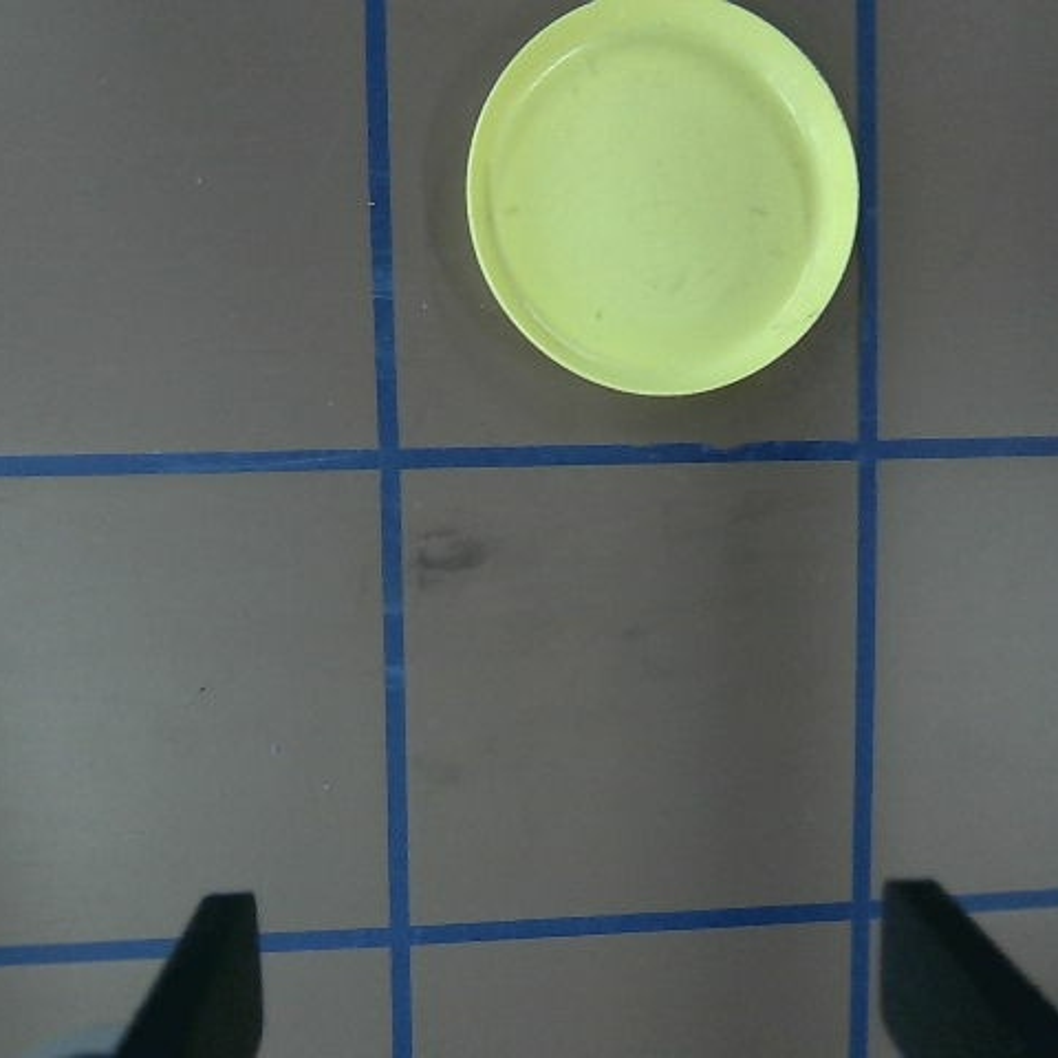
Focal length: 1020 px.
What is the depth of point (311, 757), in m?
0.502
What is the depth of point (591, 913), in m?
0.521
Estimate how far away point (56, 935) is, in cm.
50.1
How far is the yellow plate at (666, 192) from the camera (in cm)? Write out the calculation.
True span ≈ 18.5 cm
Edge pixels: (468, 198), (858, 198)
Span in the image = 858 - 468 = 390 px
Distance = focal length · true span / span in the image = 1020 · 18.5 / 390 = 48.4 cm
